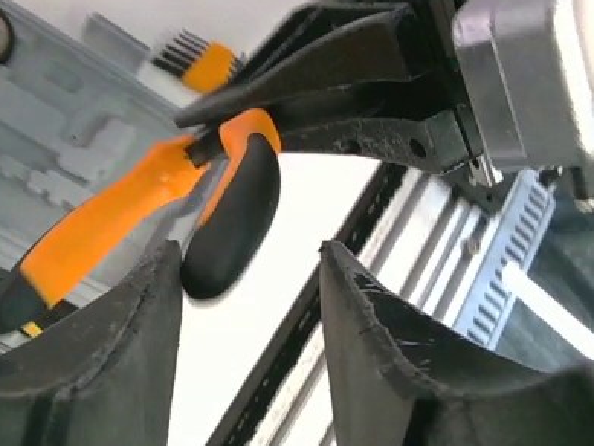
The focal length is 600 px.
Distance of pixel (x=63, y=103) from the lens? 34.3 centimeters
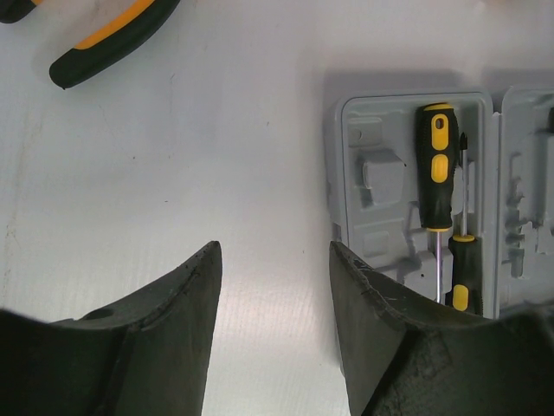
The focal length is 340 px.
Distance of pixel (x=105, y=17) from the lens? 17.0 centimeters
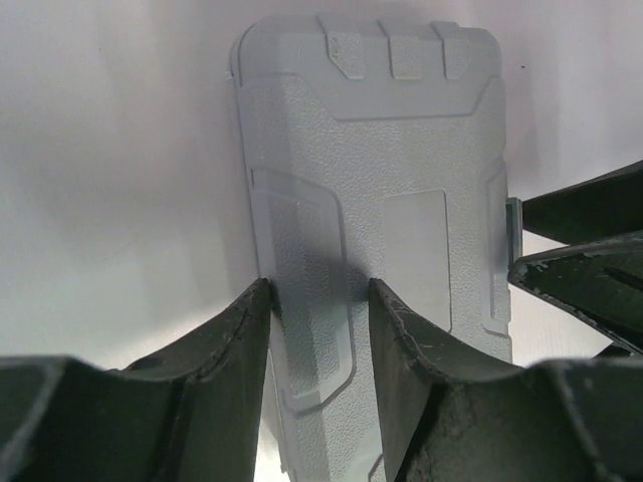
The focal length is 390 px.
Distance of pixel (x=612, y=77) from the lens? 28.5 centimeters
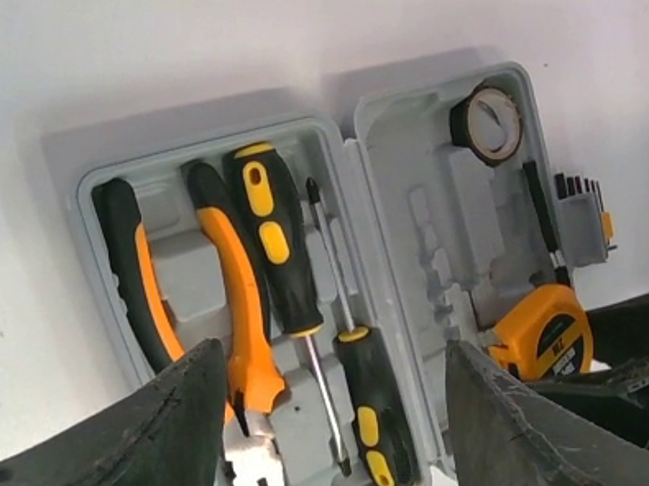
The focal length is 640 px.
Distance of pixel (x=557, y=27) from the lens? 39.7 centimeters
